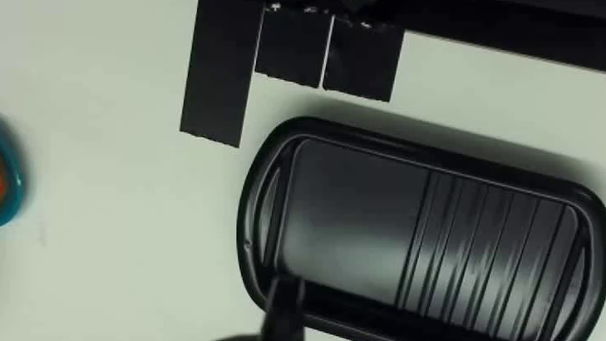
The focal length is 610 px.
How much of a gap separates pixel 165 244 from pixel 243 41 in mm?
178

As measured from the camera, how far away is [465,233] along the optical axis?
42.6 centimetres

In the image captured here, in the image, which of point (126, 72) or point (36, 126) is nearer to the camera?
point (126, 72)

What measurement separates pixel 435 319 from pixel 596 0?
0.798ft

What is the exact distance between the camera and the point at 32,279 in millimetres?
554

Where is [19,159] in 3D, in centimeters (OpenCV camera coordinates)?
(-23.5, -0.8, 53.0)

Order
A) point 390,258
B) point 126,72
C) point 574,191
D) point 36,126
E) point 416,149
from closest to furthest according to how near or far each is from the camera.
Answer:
point 574,191, point 416,149, point 390,258, point 126,72, point 36,126

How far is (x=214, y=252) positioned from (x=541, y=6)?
0.985ft

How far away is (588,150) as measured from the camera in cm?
39.6

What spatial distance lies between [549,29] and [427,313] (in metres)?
0.215

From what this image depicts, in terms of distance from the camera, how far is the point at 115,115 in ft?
1.625

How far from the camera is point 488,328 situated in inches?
17.07

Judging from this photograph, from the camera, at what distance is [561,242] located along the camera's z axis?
0.407 m

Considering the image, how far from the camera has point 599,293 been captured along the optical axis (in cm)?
38.2

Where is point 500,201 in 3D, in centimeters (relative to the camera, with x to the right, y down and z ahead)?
(13.7, 2.2, 41.5)

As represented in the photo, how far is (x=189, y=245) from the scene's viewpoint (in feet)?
1.638

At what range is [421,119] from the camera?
0.425 meters

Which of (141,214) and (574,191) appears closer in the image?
(574,191)

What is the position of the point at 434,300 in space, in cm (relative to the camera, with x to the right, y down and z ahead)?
(9.8, 9.7, 44.3)

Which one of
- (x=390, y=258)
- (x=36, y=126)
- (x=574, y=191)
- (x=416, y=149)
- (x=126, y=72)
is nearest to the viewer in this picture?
(x=574, y=191)

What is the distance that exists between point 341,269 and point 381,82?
14.2 centimetres

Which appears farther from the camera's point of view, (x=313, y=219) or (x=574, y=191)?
(x=313, y=219)

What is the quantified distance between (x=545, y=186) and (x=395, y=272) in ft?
0.414
